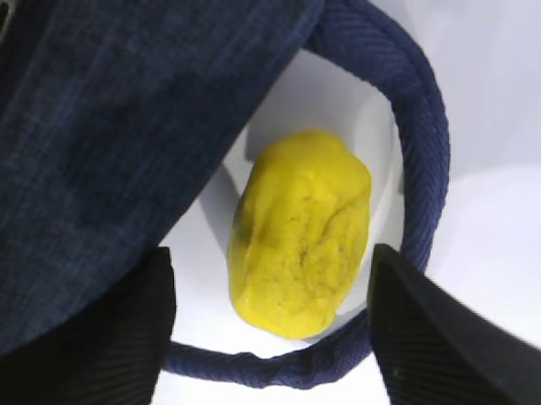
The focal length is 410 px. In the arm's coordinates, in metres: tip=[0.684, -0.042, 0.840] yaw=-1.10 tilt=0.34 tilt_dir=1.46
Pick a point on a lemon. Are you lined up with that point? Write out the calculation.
Lemon: at (299, 234)
Going straight down, the gripper lands at: (269, 272)
Offset right in the picture: about 0.008 m
Offset up in the picture: about 0.012 m
Picture right, in the arm's axes = (cos(yaw), sin(yaw)) = (cos(-1.10), sin(-1.10)) = (0.454, -0.891)
Picture up, in the arm's axes = (-sin(yaw), cos(yaw)) = (0.891, 0.454)
Move = offset right * picture right + offset up * picture up = 0.008 * (0.454, -0.891) + 0.012 * (0.891, 0.454) = (0.014, -0.002) m
Target = tip + move = (0.684, -0.042) + (0.014, -0.002) = (0.698, -0.044) m
Distance to move = sqrt(0.014^2 + (-0.002)^2) = 0.014 m
Lined up (within 0.02 m)? 0.014 < 0.02, so yes
